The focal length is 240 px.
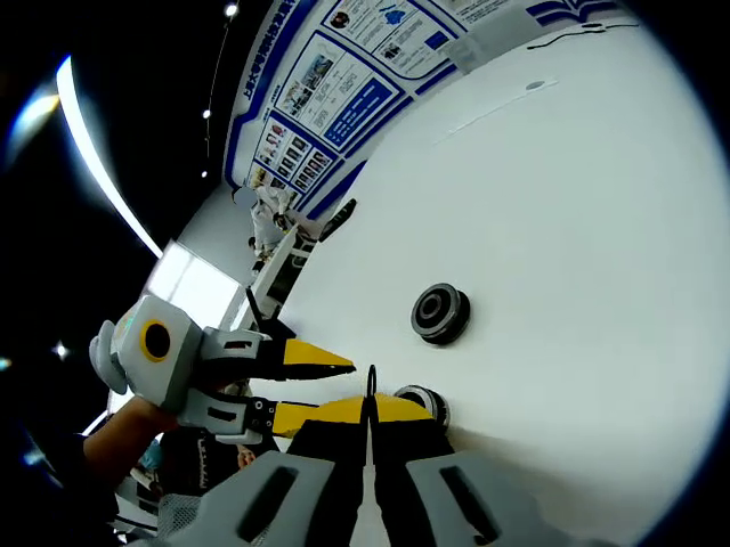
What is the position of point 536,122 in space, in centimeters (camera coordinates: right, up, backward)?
(20.3, 19.4, -19.1)

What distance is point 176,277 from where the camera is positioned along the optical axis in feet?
10.12

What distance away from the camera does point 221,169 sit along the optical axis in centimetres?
337.2

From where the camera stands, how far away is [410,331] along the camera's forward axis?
0.20 m

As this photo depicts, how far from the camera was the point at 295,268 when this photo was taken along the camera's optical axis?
2183 mm

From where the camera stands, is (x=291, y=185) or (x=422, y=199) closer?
(x=422, y=199)

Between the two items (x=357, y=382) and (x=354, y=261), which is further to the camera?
(x=354, y=261)

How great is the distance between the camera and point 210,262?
3.46m

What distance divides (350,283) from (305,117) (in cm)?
268.4

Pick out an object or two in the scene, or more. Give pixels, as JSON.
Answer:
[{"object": "thin black rubber ring", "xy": [371, 386]}]

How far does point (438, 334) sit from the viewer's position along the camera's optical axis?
154mm

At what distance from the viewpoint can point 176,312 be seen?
0.13 meters

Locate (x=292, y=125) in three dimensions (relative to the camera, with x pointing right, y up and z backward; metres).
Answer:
(-0.912, 1.847, -2.321)

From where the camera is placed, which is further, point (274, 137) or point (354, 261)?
point (274, 137)

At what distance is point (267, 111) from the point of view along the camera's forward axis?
2.16 m

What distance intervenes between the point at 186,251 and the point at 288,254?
271.6 cm

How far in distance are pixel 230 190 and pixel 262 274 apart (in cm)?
281.8

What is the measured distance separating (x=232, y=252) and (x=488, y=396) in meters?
4.35
